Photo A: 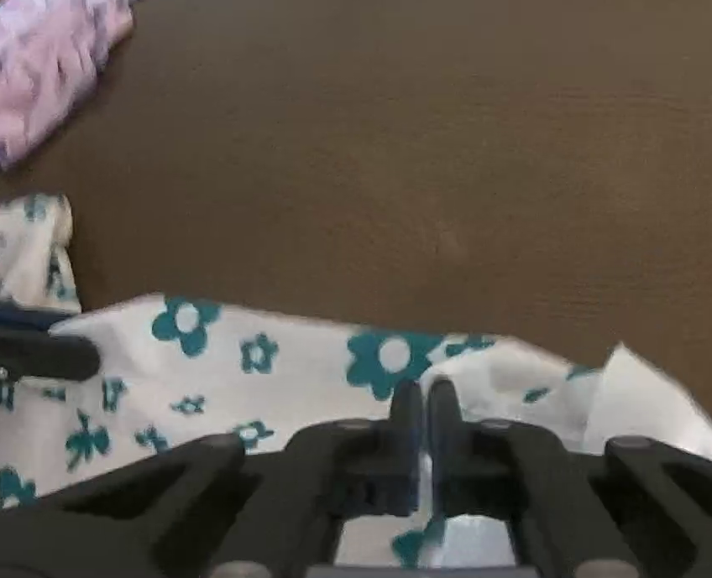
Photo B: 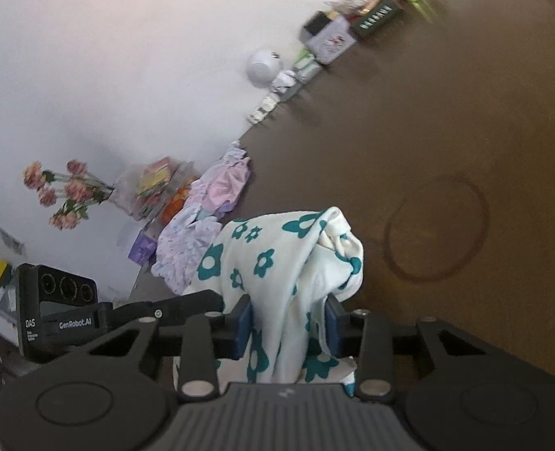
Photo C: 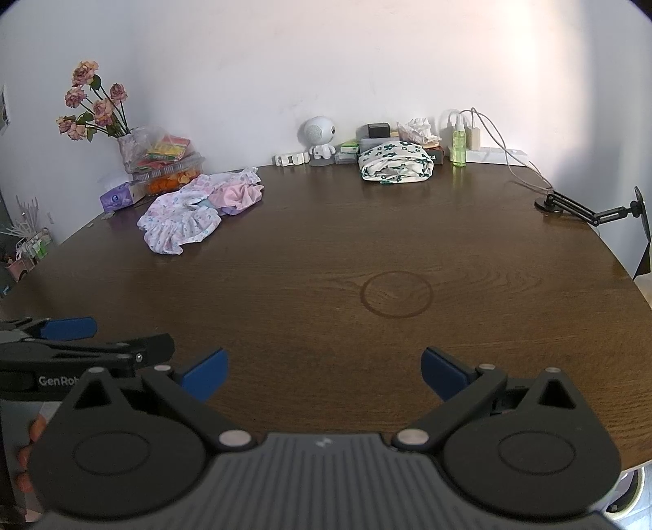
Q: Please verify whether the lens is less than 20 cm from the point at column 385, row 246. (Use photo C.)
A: No
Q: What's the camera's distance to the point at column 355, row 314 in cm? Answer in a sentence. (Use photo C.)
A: The z-distance from the camera to the point at column 355, row 314 is 30.4 cm.
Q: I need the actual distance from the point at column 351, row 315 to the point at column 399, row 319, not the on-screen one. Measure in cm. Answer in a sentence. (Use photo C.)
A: The 3D distance between the point at column 351, row 315 and the point at column 399, row 319 comes to 4.8 cm.
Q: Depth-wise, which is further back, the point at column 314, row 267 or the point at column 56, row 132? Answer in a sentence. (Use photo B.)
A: Of the point at column 314, row 267 and the point at column 56, row 132, the camera is farther from the point at column 56, row 132.
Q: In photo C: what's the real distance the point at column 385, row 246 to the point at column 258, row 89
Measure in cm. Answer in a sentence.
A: As the crow flies, the point at column 385, row 246 to the point at column 258, row 89 is 69.0 cm.
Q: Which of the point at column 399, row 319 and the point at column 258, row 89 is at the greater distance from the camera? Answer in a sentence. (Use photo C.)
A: As for the point at column 399, row 319 and the point at column 258, row 89, the farther away is the point at column 258, row 89.
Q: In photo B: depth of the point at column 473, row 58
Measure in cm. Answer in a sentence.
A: From the lens, the point at column 473, row 58 is about 20.8 cm away.
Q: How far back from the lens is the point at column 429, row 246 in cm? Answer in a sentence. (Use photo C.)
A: In camera coordinates, the point at column 429, row 246 has a depth of 38.7 cm.
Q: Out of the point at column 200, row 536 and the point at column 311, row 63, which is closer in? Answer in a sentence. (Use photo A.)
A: Depth-wise, of the point at column 200, row 536 and the point at column 311, row 63, the nearer is the point at column 200, row 536.
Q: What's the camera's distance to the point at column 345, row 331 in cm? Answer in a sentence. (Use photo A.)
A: The point at column 345, row 331 is at a depth of 20.3 cm.
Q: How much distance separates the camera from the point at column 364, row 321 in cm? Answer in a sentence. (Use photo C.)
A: The distance from the camera to the point at column 364, row 321 comes out to 29.4 cm.
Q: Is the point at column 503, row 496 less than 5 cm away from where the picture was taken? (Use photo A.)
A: No
